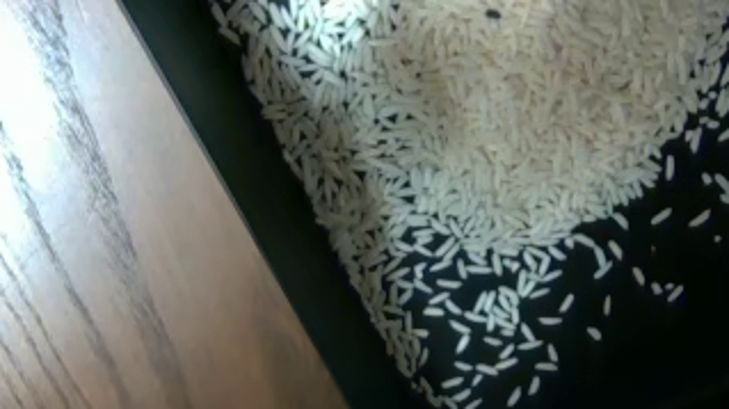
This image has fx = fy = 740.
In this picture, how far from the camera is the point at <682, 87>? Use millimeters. about 191 mm
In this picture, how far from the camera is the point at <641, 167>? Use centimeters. about 19.7 cm
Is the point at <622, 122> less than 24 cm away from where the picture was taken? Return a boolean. true
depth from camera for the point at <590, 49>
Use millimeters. about 185 mm
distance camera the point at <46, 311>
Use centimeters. about 19.8 cm
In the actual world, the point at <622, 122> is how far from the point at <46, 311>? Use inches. about 6.3 in
